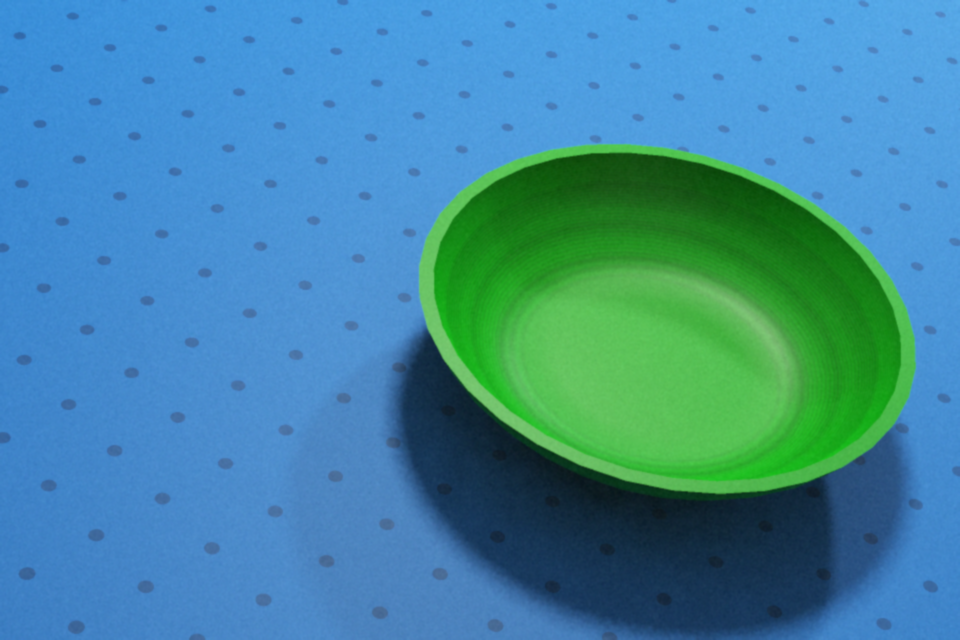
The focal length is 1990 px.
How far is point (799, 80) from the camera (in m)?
0.504
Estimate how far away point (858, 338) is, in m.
0.415
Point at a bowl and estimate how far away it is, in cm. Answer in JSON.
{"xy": [666, 321], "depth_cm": 42.4}
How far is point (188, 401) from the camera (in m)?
0.393
